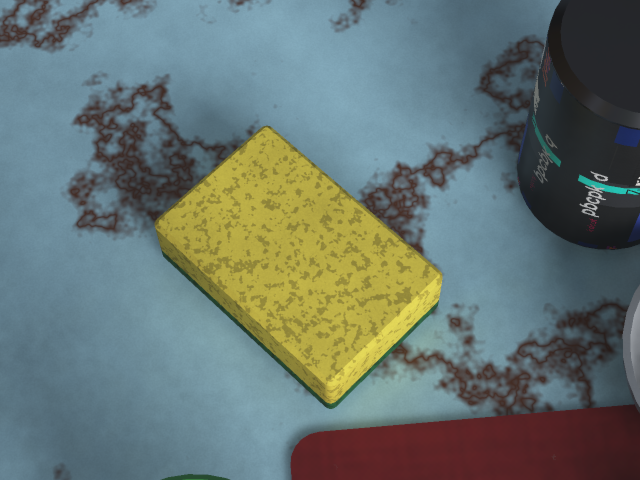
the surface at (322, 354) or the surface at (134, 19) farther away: The surface at (134, 19).
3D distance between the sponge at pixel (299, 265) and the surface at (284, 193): 3.4 centimetres.
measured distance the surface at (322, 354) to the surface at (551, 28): 15.3 centimetres.
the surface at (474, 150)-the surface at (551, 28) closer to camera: The surface at (551, 28).
